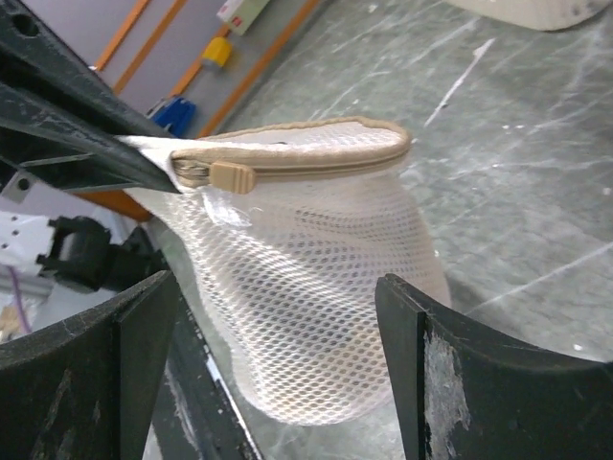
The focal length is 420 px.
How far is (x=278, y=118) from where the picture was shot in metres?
0.549

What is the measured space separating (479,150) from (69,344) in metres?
0.350

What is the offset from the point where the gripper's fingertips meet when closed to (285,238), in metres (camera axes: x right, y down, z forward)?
(0.002, -0.014, 0.031)

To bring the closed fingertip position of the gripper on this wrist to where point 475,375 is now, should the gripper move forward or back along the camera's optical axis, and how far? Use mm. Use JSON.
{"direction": "back", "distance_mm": 82}

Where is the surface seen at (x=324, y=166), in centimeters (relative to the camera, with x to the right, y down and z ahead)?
(0.7, -2.4, 16.0)

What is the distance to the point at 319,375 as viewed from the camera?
0.213 metres

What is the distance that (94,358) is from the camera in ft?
0.275

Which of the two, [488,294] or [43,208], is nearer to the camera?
[488,294]

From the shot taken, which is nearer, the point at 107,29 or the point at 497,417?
the point at 497,417

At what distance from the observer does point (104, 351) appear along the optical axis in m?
0.089

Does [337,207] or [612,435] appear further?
[337,207]

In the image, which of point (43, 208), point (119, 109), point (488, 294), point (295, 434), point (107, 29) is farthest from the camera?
point (43, 208)

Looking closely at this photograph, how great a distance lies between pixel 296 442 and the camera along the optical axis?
367 mm

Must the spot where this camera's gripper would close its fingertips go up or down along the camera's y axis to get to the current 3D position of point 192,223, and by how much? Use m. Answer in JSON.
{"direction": "up", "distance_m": 0.021}

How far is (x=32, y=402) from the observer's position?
0.210ft

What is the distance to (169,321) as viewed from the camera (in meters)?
0.134

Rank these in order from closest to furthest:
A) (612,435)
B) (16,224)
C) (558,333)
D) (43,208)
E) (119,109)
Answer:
(612,435) → (119,109) → (558,333) → (16,224) → (43,208)

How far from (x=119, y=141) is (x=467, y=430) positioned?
0.154 meters

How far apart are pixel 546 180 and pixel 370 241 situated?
193 millimetres

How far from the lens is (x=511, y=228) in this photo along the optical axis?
31.9 centimetres

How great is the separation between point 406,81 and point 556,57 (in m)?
0.137

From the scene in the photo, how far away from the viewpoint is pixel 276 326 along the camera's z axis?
20.7cm

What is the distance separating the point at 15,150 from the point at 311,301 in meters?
0.149

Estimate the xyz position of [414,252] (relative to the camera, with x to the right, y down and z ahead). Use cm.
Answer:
(5.6, 1.2, 22.0)

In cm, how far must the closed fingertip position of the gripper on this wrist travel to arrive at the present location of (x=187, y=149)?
5.7

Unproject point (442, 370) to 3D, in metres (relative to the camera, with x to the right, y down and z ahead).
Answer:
(0.026, 0.027, 0.082)

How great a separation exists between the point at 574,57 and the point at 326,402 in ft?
1.073
